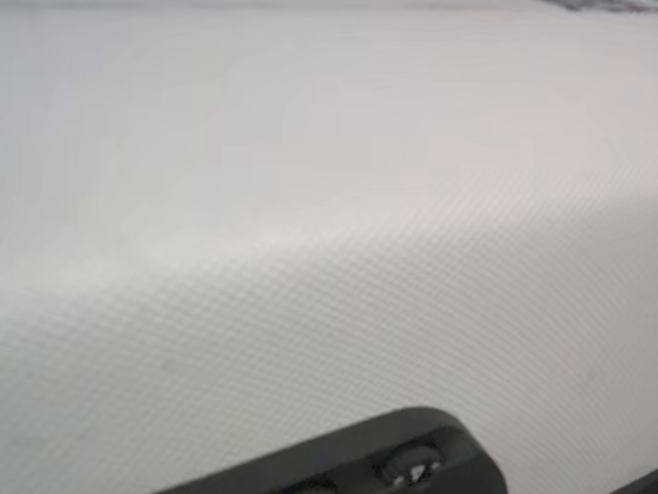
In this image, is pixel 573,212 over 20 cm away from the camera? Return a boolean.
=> False
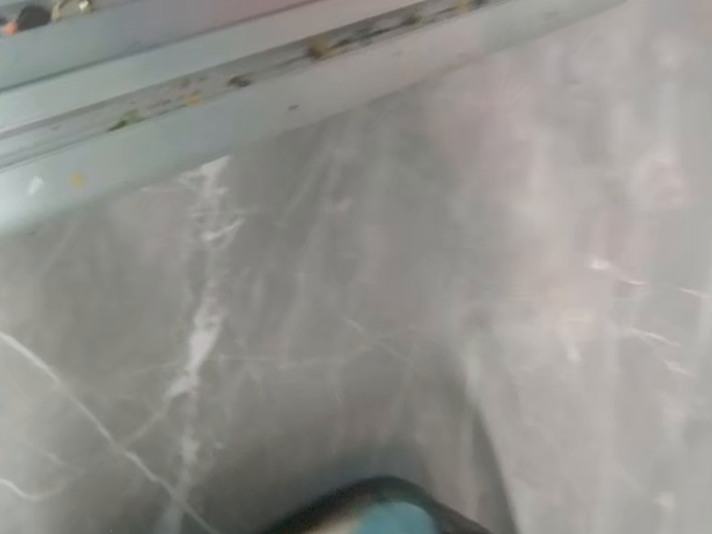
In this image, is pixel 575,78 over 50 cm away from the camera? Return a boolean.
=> False
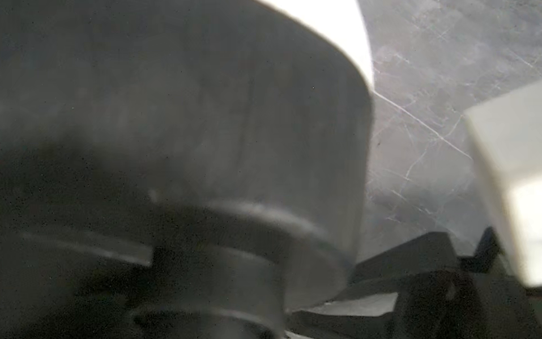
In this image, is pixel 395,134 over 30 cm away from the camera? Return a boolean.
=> True
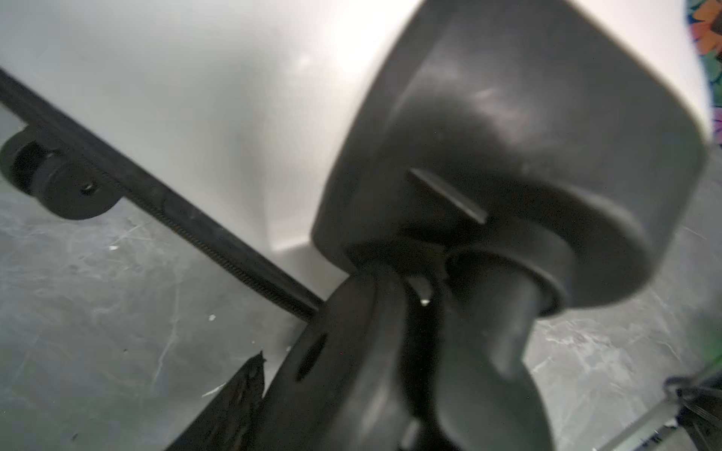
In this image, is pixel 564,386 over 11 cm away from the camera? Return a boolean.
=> True
